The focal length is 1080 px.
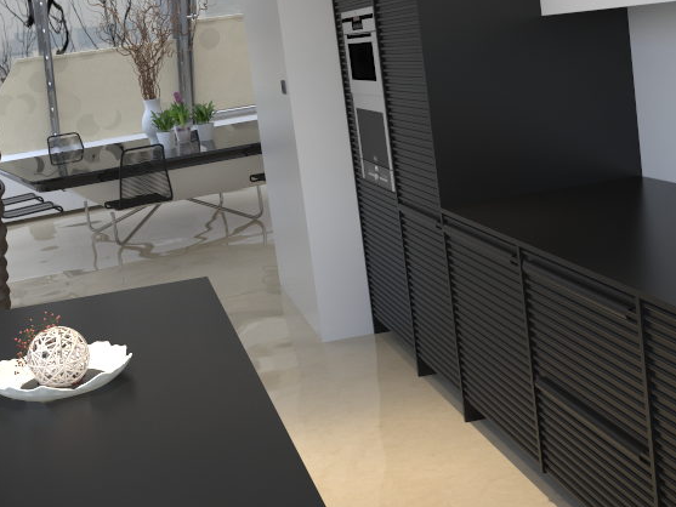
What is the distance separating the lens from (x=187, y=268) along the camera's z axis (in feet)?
25.9

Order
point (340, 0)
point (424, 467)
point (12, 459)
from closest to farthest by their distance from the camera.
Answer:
point (12, 459) < point (424, 467) < point (340, 0)

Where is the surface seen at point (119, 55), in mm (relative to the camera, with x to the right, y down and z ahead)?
(-2431, -2208, 11745)

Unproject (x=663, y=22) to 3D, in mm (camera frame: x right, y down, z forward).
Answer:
(1162, -831, 3924)

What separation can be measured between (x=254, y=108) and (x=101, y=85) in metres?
1.88

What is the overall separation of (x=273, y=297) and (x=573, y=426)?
11.8ft

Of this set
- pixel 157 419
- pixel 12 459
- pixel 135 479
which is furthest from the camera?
pixel 157 419

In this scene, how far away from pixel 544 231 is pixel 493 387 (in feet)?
2.35

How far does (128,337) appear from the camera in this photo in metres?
2.80

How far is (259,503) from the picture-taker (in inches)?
67.5

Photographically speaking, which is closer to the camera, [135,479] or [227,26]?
[135,479]

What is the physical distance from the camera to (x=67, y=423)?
86.1 inches

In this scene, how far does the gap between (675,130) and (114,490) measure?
281cm

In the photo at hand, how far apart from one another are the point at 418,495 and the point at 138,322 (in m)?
1.27

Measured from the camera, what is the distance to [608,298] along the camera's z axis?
2839 mm

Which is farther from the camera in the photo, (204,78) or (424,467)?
(204,78)

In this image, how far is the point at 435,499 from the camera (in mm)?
3664

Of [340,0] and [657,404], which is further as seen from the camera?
[340,0]

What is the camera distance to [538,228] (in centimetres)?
353

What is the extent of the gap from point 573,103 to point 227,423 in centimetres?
253

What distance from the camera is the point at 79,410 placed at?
226 centimetres

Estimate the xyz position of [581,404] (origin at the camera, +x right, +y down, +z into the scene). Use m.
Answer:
(0.69, 0.43, 3.17)

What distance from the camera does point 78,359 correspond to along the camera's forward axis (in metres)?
2.42
